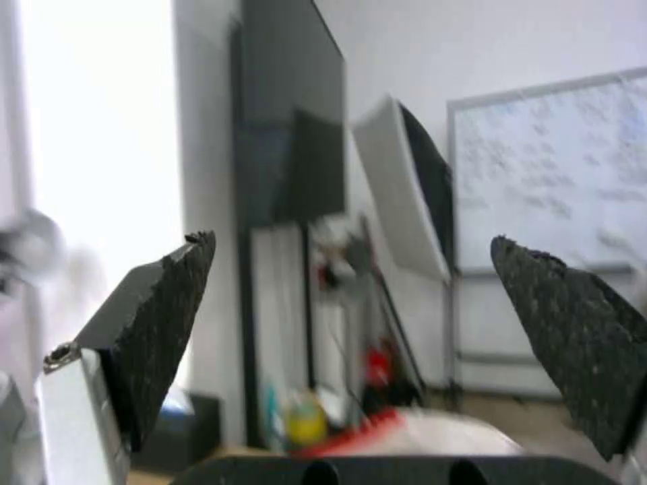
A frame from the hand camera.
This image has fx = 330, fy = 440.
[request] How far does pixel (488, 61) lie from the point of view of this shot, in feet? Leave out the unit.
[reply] 8.6
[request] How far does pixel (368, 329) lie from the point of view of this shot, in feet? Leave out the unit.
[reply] 8.5
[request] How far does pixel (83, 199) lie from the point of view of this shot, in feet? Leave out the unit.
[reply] 3.0
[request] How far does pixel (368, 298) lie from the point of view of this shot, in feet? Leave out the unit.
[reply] 8.0
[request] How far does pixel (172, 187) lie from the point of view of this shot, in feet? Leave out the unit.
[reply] 2.7
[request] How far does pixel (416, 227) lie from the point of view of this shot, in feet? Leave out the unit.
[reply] 5.1
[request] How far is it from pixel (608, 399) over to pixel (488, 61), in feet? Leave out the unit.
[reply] 9.9
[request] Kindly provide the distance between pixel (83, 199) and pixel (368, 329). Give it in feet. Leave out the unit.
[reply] 6.8
